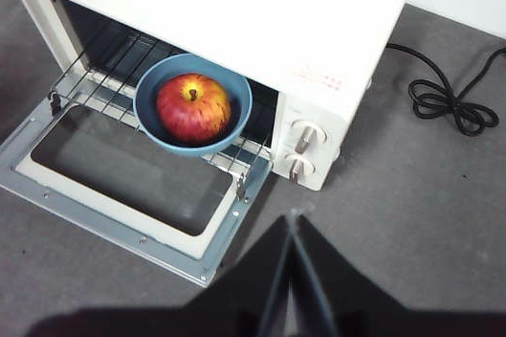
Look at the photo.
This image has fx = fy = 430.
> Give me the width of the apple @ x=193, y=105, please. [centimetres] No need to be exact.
Roughly 7 centimetres.
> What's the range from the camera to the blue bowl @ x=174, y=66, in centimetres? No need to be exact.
46 centimetres.
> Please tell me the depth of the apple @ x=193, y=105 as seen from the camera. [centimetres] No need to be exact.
42 centimetres or so.
